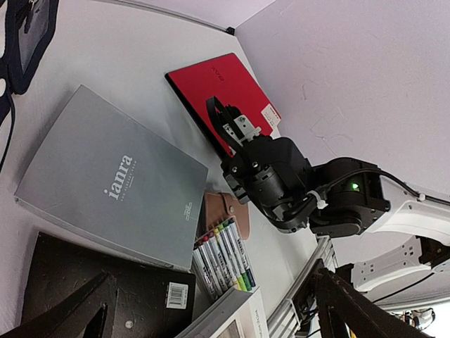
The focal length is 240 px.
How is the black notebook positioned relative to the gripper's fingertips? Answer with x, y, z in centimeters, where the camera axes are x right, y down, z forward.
(-8.5, 11.8, 16.1)
